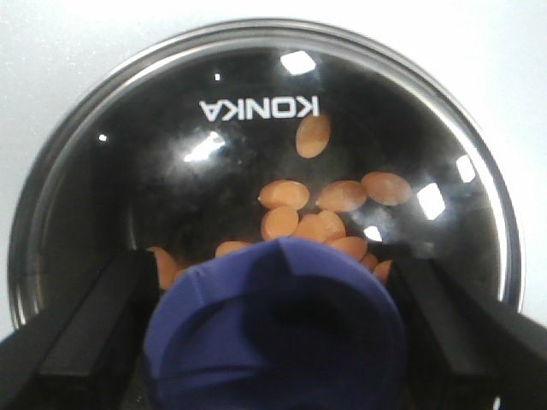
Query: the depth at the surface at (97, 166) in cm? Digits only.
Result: 16
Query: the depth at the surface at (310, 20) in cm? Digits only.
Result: 20
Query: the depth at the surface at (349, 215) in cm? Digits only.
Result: 22
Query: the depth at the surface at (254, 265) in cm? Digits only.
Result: 9
